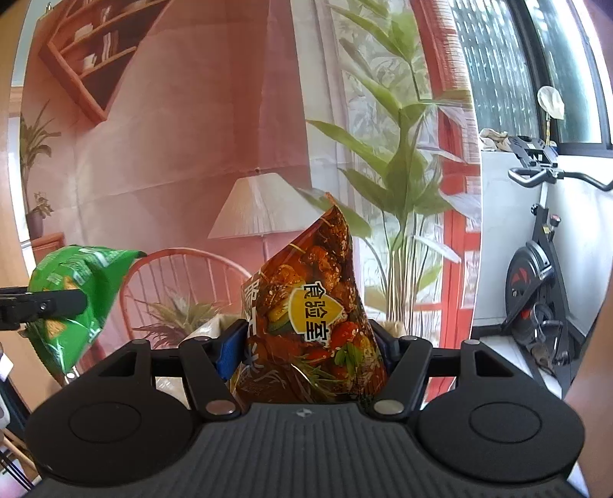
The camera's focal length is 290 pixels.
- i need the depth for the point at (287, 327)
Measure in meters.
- 0.114 meters.
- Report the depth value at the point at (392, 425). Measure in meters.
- 0.050 meters.
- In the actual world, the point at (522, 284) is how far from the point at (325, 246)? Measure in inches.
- 54.4 inches.
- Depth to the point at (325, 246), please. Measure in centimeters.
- 13.1 centimeters.
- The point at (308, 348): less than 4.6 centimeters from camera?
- No.
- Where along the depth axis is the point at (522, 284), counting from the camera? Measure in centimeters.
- 105.4 centimeters.
